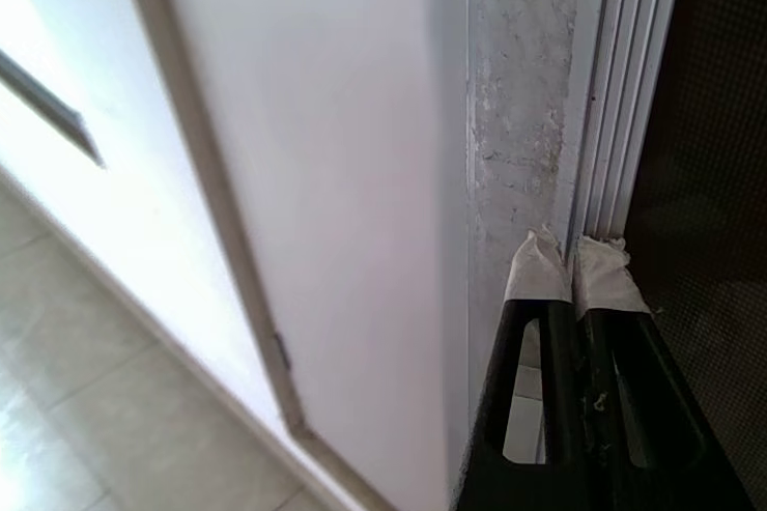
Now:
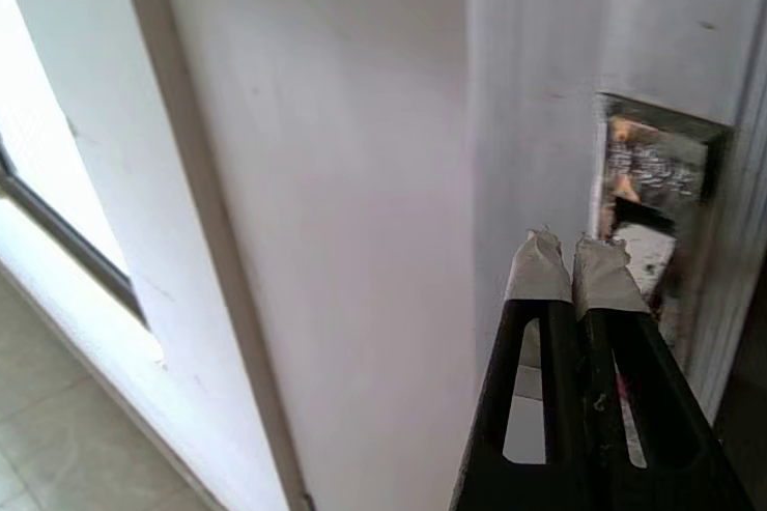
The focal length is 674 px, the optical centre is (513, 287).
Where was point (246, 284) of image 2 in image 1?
[195, 81]
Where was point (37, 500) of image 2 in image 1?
[3, 354]
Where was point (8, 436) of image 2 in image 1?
out of view
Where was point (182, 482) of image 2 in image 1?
[153, 338]
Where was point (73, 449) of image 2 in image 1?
[37, 305]
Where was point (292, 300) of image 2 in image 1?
[246, 91]
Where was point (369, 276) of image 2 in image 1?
[329, 37]
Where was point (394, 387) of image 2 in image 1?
[361, 183]
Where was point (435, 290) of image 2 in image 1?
[405, 41]
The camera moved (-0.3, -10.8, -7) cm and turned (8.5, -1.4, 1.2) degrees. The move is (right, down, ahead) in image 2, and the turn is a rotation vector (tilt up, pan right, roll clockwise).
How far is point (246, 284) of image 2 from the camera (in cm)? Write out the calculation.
Same point in image 1: (195, 81)
Lens distortion: small
With the camera's turn undone = (195, 81) rotated by (-8.5, 1.4, -1.2) degrees = (222, 194)
Parallax in y = 194 - 284 = -90 px
Pixels from centre = 194 - 287 = -93 px
Depth = (focal length × move down - pixels from centre × move ahead) / parallax = (674 × (-10.8) - (-93) × (-7)) / (-90) = (-7279.2 - 651) / (-90) = -7930.2 / (-90) = 88.1 cm
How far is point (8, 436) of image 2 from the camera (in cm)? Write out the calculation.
Same point in image 1: out of view, so can't triangulate
Depth by eye ≈ 188.2 cm
